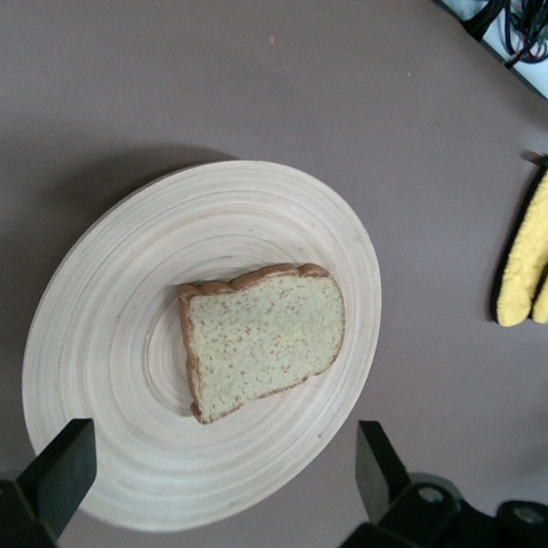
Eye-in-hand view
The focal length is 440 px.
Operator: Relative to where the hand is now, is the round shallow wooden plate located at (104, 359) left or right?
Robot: Left
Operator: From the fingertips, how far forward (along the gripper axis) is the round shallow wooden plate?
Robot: 14.4 centimetres
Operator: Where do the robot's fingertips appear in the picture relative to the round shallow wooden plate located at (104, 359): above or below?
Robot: Below
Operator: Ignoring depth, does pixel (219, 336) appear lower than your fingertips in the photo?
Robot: No
